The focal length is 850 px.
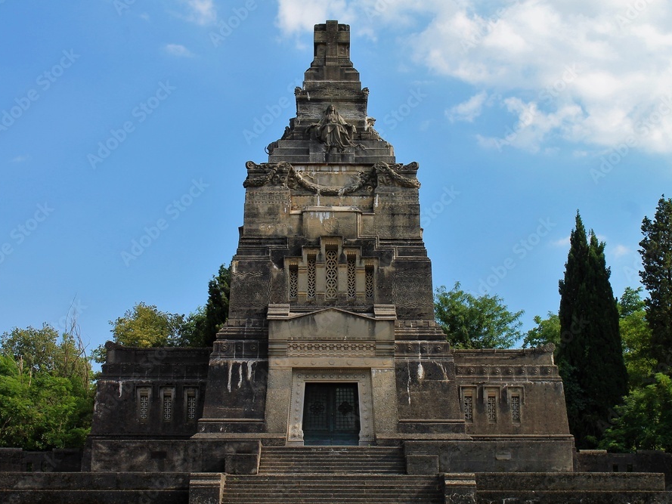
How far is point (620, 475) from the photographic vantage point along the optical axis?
64.7 ft

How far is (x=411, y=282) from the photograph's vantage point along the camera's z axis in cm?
2733

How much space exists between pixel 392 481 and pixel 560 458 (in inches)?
268

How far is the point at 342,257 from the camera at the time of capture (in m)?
27.1

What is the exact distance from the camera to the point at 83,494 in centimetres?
1946

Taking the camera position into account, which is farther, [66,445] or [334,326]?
[66,445]

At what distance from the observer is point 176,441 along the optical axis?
2196cm

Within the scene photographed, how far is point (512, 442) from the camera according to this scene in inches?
917

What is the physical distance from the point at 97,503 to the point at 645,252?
2763 centimetres

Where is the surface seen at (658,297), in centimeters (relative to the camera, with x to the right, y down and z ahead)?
(1407, 198, 3738)

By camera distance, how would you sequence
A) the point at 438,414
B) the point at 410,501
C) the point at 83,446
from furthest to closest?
the point at 83,446
the point at 438,414
the point at 410,501

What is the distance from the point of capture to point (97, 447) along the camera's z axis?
23051 mm

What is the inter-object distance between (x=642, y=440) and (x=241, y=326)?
14.1 meters

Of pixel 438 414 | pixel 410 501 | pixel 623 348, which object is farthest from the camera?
pixel 623 348

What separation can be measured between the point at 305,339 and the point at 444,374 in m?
4.26

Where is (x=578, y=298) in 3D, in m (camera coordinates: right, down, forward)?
(11.02, 2.13, 38.82)

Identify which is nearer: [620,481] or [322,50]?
[620,481]

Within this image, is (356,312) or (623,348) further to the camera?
(623,348)

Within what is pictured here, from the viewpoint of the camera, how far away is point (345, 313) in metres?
25.7

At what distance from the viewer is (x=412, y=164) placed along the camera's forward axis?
29.5 m

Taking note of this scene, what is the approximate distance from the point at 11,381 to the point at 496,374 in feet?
60.7

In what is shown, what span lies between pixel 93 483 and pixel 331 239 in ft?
35.7

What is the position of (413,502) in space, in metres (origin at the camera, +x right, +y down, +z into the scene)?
(1.75, 5.69, 19.36)
